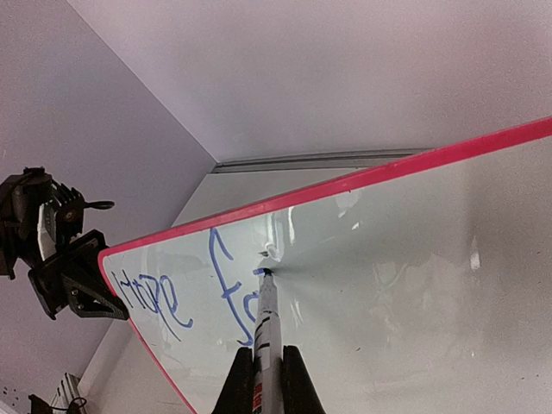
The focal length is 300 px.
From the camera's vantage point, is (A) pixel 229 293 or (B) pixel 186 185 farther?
(B) pixel 186 185

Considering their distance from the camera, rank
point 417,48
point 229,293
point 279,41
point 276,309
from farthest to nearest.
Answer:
1. point 279,41
2. point 417,48
3. point 229,293
4. point 276,309

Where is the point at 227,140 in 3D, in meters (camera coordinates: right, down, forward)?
(-0.110, -0.177, 0.759)

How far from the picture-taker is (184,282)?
18.7 centimetres

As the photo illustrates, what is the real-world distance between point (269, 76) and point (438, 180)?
18.46 inches

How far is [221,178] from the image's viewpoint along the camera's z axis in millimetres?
773

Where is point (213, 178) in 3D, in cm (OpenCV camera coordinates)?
(-15.2, -8.1, 79.9)

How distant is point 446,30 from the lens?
281mm

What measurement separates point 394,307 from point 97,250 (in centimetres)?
29.2

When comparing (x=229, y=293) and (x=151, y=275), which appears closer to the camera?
(x=229, y=293)

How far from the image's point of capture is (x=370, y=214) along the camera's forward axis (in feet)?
0.38

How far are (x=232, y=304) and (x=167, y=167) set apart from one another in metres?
0.68

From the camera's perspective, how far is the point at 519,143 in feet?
0.26

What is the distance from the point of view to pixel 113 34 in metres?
0.58

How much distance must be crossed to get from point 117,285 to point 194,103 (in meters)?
0.56

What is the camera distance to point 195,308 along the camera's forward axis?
0.19 meters

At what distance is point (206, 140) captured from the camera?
0.81m
